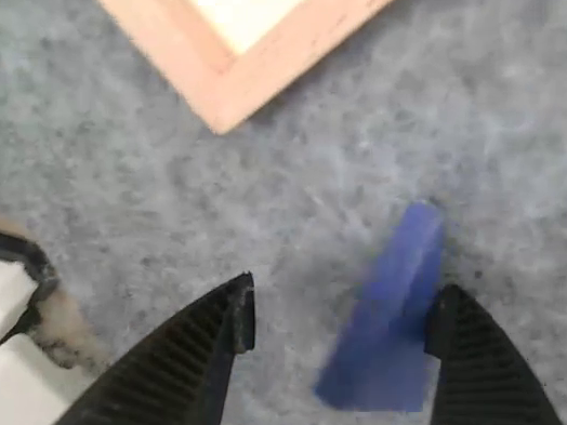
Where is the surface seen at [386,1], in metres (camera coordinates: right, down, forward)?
(0.017, -0.034, 0.079)

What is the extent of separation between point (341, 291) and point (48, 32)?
0.296ft

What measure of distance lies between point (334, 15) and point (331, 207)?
4.5 centimetres

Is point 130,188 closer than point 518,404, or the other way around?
point 518,404

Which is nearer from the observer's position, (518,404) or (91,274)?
(518,404)

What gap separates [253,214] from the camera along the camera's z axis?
0.119 meters

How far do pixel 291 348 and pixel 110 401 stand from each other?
66 mm

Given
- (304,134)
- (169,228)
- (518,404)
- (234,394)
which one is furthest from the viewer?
(234,394)

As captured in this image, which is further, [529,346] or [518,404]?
[529,346]

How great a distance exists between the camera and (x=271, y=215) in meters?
0.118

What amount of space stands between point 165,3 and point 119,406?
0.071 metres

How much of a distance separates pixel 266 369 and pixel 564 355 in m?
0.080

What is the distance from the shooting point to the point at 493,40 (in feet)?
0.285

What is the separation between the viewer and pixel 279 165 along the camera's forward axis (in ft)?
0.362

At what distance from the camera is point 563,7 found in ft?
0.268

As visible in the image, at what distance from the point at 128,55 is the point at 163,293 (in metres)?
0.069

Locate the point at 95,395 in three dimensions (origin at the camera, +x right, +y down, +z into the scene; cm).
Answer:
(-3.3, 3.2, 8.6)

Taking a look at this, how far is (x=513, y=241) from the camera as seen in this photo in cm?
10.8

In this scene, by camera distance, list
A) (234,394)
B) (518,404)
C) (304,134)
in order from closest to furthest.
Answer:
(518,404), (304,134), (234,394)

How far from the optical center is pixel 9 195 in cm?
13.5

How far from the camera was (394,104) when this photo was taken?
0.097 meters

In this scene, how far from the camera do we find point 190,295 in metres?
0.141

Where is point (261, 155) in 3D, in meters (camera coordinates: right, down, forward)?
(-0.005, -0.013, 0.110)
